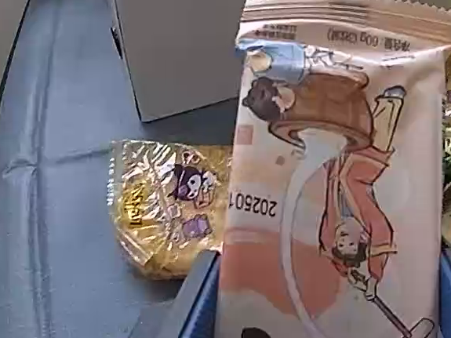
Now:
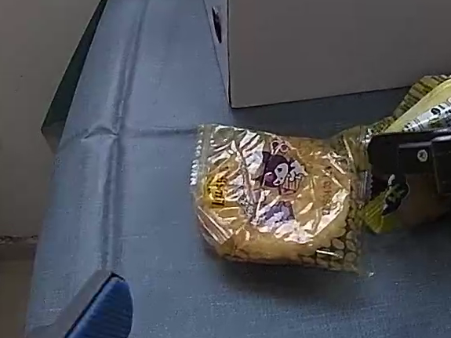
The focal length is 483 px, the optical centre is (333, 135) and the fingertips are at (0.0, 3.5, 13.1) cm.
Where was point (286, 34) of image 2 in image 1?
[183, 42]
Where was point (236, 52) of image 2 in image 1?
[136, 67]
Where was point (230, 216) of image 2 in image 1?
[150, 235]
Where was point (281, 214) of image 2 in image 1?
[199, 228]
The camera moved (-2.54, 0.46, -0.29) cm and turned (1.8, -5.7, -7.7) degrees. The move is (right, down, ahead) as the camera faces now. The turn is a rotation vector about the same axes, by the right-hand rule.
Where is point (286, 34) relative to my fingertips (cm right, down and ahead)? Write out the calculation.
In image 1: (183, 42)
Lens distortion: too large to triangulate
Depth by eye ≈ 28.9 cm
Right of the camera ≈ -2.8 cm
Down from the camera ≈ -6.2 cm
From the fingertips = (right, down, depth) - fingertips = (-2.8, -6.2, 28.9) - (0.0, 3.5, 13.1) = (-2.8, -9.7, 15.8) cm
Between the fingers? no
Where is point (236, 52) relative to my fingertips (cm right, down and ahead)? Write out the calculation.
In image 1: (136, 67)
Lens distortion: too large to triangulate
Depth by eye ≈ 28.8 cm
Right of the camera ≈ -5.9 cm
Down from the camera ≈ -5.1 cm
From the fingertips = (right, down, depth) - fingertips = (-5.9, -5.1, 28.8) - (0.0, 3.5, 13.1) = (-5.9, -8.6, 15.7) cm
Between the fingers? no
